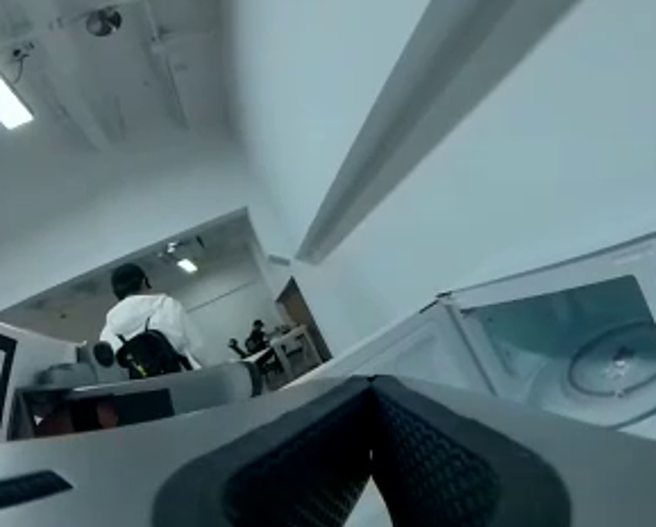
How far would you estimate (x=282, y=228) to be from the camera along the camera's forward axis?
2972mm

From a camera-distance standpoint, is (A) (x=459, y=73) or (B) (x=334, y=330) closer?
(A) (x=459, y=73)

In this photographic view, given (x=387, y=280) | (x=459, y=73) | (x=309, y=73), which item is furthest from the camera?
(x=387, y=280)

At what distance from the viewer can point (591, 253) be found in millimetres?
262

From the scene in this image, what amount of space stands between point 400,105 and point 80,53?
2453 millimetres

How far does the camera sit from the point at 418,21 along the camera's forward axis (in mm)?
551

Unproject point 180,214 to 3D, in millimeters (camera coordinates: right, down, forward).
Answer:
(-1374, -425, 3094)

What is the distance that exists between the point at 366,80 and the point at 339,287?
1.941 m

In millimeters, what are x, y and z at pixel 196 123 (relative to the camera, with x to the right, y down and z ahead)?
(-1341, -1346, 3176)

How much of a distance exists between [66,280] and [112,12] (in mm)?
2317

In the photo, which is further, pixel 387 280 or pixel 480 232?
pixel 387 280

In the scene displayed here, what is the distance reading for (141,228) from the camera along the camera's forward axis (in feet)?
9.890

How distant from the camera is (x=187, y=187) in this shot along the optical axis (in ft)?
10.274

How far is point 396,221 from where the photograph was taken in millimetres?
1372

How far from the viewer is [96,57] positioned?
2042mm

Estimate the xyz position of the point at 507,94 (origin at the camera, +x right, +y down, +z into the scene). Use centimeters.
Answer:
(38.4, -36.2, 61.7)

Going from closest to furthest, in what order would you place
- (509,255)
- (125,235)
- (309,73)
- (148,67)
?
(509,255), (309,73), (148,67), (125,235)

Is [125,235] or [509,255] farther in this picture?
[125,235]

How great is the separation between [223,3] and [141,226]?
2.048 metres

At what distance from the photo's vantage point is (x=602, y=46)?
38.4 cm

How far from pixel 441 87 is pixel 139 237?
9.850 ft

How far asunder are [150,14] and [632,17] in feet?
7.919

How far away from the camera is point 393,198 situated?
51.10 inches
